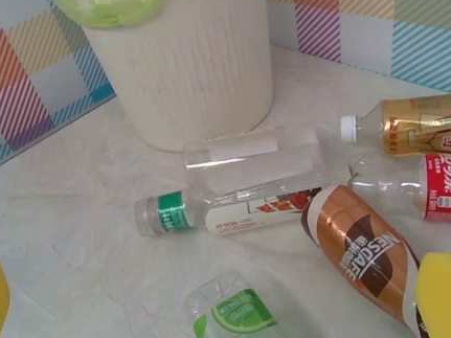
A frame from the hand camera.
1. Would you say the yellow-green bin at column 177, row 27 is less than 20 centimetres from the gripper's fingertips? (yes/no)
No
